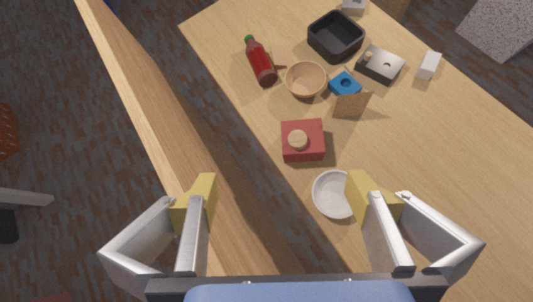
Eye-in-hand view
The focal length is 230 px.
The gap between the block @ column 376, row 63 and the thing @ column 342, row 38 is 21 mm.
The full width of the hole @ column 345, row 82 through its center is 28 mm.
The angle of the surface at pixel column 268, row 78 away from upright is 0°.
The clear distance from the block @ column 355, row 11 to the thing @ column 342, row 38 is 29 mm.
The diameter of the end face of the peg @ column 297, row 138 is 41 mm.
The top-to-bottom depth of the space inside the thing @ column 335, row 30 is 37 mm.
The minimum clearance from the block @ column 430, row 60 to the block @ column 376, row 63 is 35 mm.
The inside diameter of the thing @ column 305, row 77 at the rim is 101 mm.
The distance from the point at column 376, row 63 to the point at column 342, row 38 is 138 mm.
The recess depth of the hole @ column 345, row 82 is 15 mm.
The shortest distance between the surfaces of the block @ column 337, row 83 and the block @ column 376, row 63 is 33 mm.
